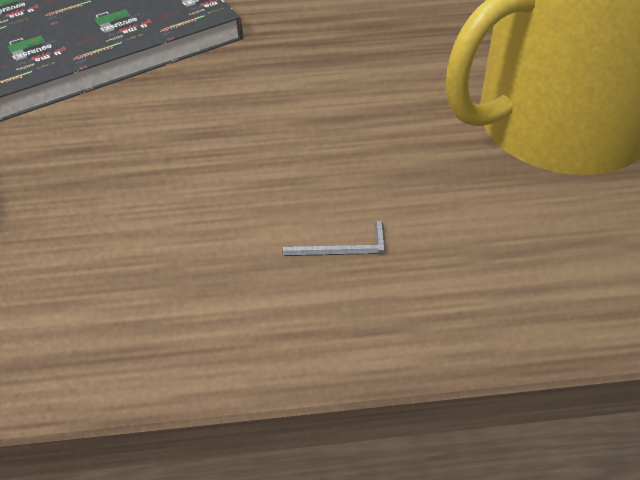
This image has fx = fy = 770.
Prompt: How far away from the viewer does the mug near (554, 81) sit? Measure in inches. Answer in a sentence.
Response: Measured from the camera, the mug near (554, 81) is 13.3 in away.

Prompt: Pixel (466, 43) and the mug near (554, 81): distance? Measure in inches. Answer in a sentence.
Response: The direct distance between pixel (466, 43) and the mug near (554, 81) works out to 1.8 in.

Prompt: How far does pixel (602, 139) sit from the hex key near (343, 249)? Measure in inches. Answer in a sentence.
Response: The straight-line distance between the hex key near (343, 249) and pixel (602, 139) is 5.1 in.

Prompt: Can you tell if the hex key near (343, 249) is more than 30 in away from the camera?
Response: no

Prompt: distance from camera to pixel (510, 44)? Measure in inches. Answer in a sentence.
Response: The z-distance from the camera to pixel (510, 44) is 13.7 in.

Prompt: Kindly provide the distance between pixel (535, 46) and pixel (126, 175). Measure in inches. Tell me briefly.
Response: Straight-line distance, pixel (535, 46) to pixel (126, 175): 7.8 in.

Prompt: Pixel (602, 139) — depth? Measure in inches. Answer in a sentence.
Response: From the viewpoint of this photo, pixel (602, 139) is 13.9 in away.

Prompt: Do you think pixel (126, 175) or pixel (466, 43) is closer to the camera? Answer in a sentence.
Response: For pixel (126, 175) versus pixel (466, 43), closer to the camera is pixel (466, 43).

